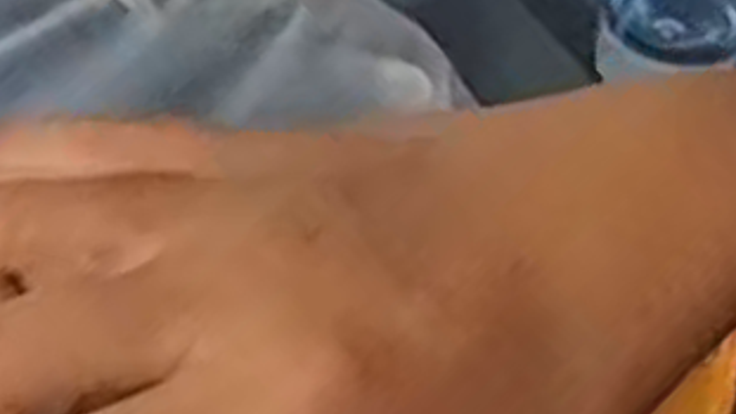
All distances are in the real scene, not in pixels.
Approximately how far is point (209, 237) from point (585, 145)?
62mm

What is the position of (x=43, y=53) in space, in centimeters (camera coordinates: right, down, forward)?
(-6.9, -3.3, 33.8)

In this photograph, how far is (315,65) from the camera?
34.2 centimetres

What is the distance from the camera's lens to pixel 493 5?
30.48 inches

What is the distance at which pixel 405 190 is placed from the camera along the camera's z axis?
0.246m

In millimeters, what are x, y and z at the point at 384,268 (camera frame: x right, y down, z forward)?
(3, 9, 232)

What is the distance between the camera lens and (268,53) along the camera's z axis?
342 millimetres

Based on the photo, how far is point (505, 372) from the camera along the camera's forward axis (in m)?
0.231

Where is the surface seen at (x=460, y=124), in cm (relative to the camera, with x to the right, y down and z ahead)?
(1.6, -1.4, 25.8)

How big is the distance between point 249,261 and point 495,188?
4.0 cm

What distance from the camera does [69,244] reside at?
9.82 inches

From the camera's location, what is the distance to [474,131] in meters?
0.255

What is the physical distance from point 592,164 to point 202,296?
66 mm

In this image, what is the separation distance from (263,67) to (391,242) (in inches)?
4.43

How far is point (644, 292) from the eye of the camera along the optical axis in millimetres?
239

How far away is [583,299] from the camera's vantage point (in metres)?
0.235
